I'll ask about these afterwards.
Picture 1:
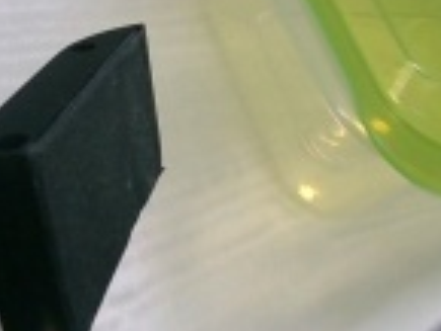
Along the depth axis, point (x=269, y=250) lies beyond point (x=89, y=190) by 29 cm.
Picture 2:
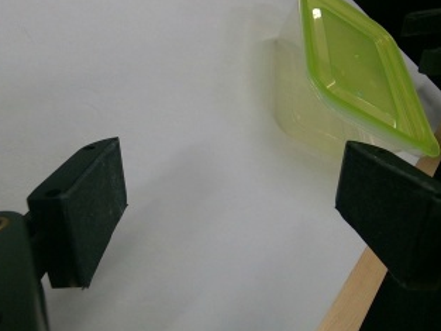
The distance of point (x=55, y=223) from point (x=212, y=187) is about 11 cm.
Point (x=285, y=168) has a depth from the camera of 21 cm.
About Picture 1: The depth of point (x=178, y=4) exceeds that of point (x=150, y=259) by 10 cm.
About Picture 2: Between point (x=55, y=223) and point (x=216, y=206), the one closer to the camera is point (x=55, y=223).
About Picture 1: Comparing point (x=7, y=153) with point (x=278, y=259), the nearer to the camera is point (x=7, y=153).
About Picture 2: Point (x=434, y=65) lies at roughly 31 cm from the camera.
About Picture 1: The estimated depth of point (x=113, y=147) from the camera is 10 cm.
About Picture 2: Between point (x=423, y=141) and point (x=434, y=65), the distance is 16 cm.
